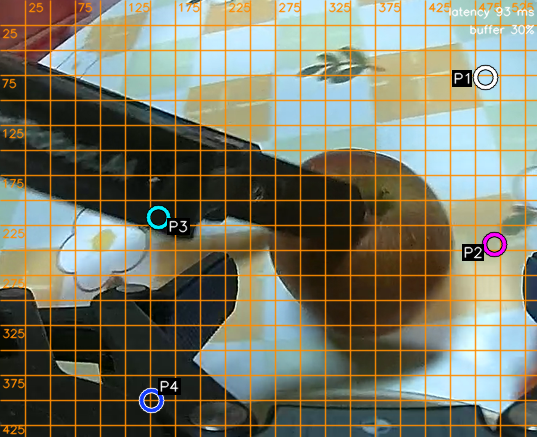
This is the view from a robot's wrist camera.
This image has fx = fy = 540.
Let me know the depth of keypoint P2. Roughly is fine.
around 21 cm

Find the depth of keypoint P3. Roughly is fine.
around 11 cm

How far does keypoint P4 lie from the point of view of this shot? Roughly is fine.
around 7 cm

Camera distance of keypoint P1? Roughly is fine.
around 26 cm

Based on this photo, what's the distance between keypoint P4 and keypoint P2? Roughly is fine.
around 17 cm

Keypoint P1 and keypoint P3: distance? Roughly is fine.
around 21 cm

